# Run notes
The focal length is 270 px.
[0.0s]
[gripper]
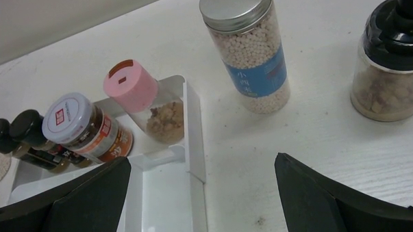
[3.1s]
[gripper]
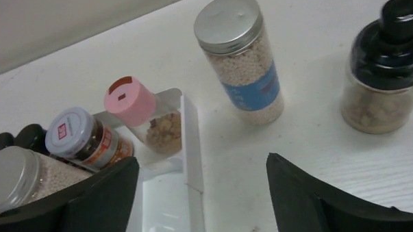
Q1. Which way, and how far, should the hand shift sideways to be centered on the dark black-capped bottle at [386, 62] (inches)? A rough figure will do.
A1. Right by 5 in

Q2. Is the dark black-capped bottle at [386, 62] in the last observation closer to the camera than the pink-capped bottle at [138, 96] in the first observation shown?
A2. Yep

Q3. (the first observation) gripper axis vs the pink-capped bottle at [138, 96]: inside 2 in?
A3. Nope

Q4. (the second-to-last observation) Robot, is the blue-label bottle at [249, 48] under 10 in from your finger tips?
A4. Yep

